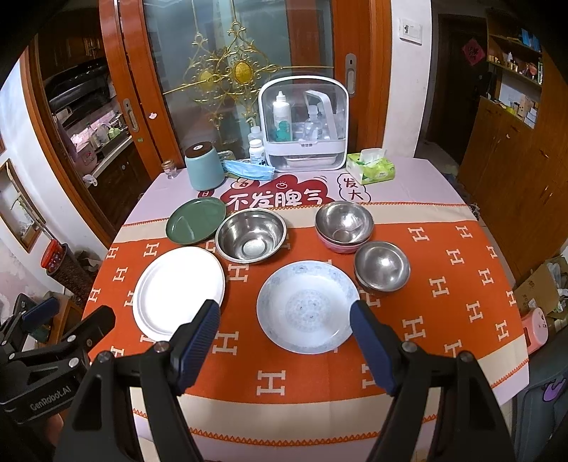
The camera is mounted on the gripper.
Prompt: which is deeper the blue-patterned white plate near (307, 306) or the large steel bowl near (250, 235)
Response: The large steel bowl.

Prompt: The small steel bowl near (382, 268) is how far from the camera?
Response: Roughly 38.6 centimetres.

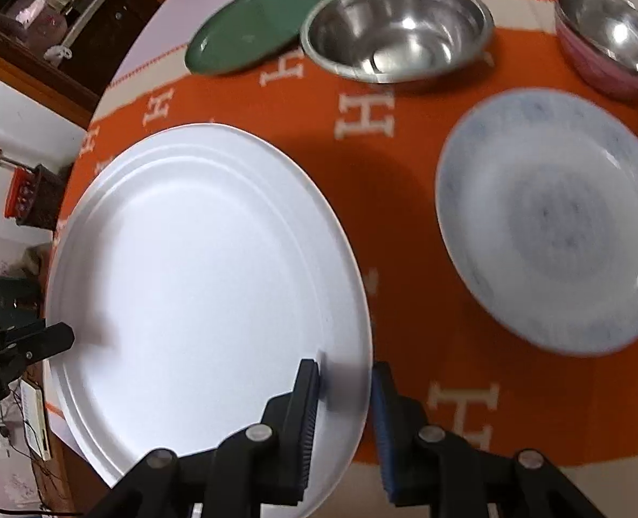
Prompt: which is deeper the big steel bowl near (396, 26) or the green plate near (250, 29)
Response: The green plate.

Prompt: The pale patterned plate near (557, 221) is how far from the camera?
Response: Roughly 17.5 centimetres.

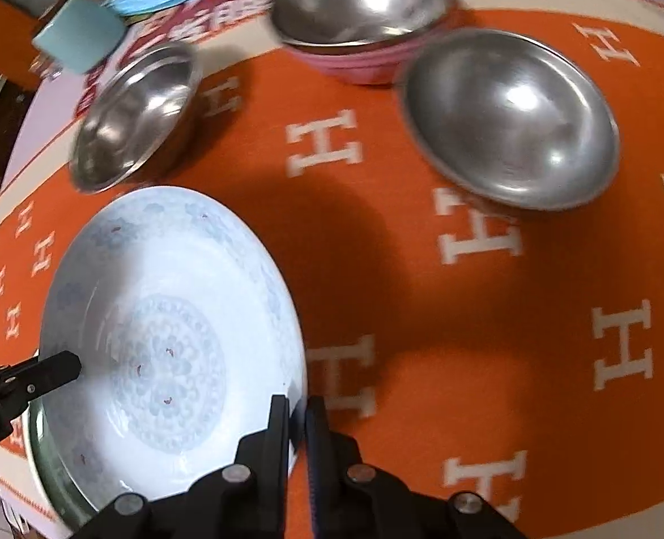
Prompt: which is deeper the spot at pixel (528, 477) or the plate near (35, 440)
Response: The plate near (35, 440).

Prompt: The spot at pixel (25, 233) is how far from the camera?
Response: Roughly 33.9 centimetres.

